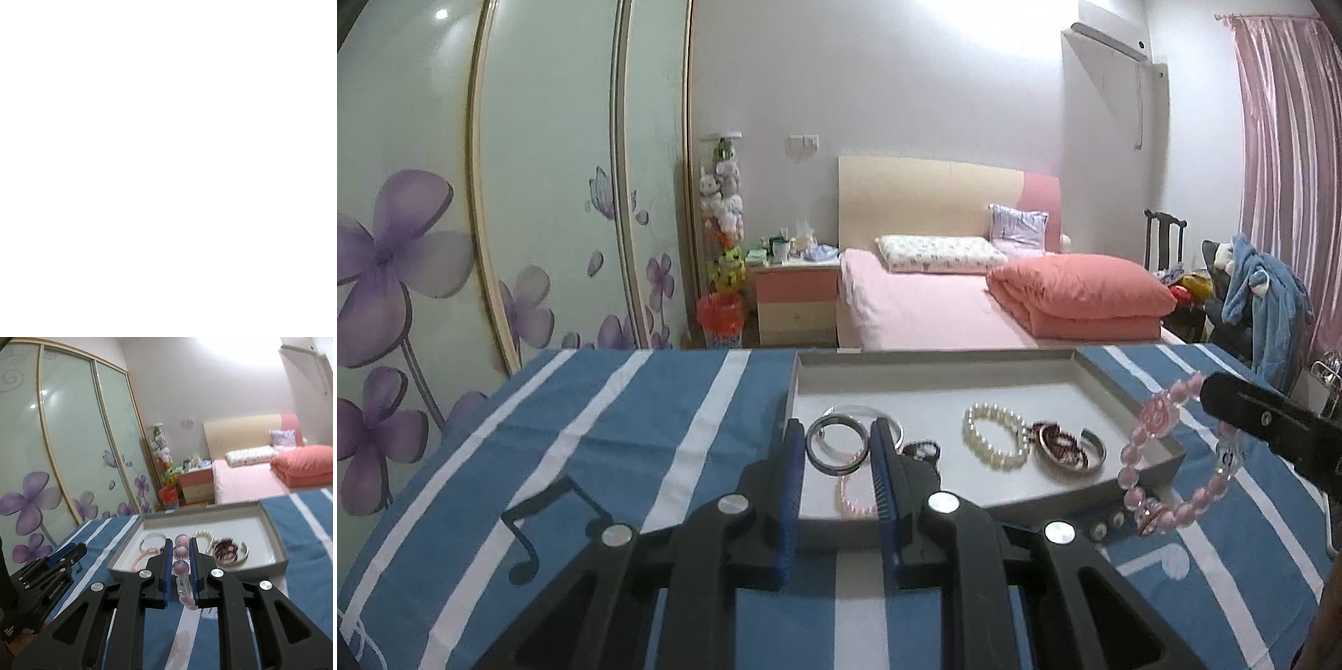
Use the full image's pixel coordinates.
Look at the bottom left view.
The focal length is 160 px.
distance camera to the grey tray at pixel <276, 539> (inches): 9.1
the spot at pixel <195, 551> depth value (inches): 3.8
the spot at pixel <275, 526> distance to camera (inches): 9.5
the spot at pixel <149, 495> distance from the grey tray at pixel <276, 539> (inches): 78.5
